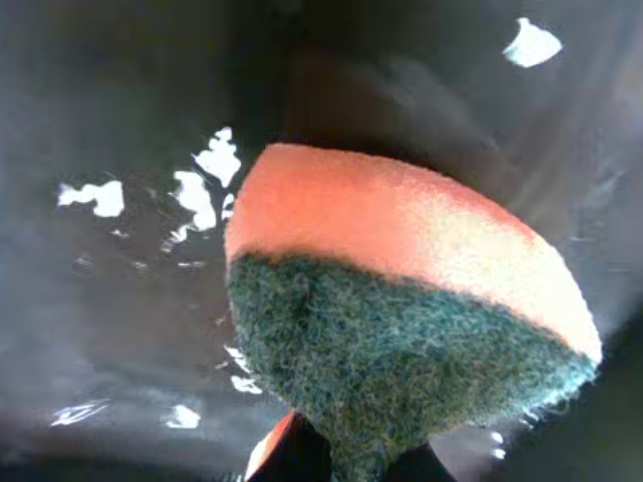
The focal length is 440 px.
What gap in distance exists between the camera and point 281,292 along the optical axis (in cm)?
7.3

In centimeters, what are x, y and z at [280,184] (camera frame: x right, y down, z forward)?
(-0.7, -1.0, 7.7)

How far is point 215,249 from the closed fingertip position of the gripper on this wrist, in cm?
4.4

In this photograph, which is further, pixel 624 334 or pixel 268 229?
pixel 624 334

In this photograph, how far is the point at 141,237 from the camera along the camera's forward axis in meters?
0.100

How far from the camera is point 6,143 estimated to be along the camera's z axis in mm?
88

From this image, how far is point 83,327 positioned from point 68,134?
0.188 ft

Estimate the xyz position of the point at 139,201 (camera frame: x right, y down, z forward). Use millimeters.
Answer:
(-38, -8, 93)

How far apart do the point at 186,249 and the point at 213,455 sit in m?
0.097

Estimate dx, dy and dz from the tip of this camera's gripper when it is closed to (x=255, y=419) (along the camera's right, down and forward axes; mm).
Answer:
(-27, 24, 48)

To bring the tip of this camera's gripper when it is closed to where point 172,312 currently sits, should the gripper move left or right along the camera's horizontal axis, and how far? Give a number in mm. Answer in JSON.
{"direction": "left", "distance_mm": 44}

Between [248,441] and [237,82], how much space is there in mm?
123

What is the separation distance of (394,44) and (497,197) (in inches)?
1.46

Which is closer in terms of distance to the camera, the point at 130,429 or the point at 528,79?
the point at 528,79

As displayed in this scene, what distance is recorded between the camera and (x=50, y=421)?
0.493ft

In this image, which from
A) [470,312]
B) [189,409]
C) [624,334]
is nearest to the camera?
[470,312]

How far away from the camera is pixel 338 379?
7.3 centimetres

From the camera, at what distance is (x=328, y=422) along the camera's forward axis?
0.226 feet

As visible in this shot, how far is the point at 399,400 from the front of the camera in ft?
0.235

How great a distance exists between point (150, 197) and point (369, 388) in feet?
0.192

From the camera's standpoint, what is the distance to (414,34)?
0.227ft

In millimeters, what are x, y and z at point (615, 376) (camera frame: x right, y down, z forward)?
(77, 36, 108)

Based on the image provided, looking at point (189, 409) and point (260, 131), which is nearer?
point (260, 131)

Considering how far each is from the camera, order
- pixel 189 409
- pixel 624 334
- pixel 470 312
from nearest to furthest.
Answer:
pixel 470 312 → pixel 624 334 → pixel 189 409

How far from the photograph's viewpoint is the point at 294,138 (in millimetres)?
82

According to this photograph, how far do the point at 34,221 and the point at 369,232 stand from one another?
0.076 metres

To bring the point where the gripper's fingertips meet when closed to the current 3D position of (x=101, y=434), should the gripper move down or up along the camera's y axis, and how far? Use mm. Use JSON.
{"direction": "down", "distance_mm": 33}
